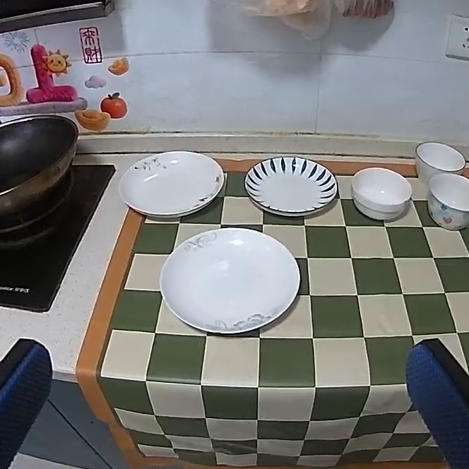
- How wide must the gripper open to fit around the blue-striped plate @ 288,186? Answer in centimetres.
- About 18.1 cm, judging by the image.
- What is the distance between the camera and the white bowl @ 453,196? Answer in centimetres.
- Approximately 75.9 cm.
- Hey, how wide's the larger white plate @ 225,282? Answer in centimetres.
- About 21.5 cm across.
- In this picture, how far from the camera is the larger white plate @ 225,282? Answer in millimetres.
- Its depth is about 681 mm.
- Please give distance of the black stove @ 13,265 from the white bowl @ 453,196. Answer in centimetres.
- I'd say 83.6 cm.
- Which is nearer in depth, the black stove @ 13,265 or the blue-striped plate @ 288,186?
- The black stove is closer to the camera.
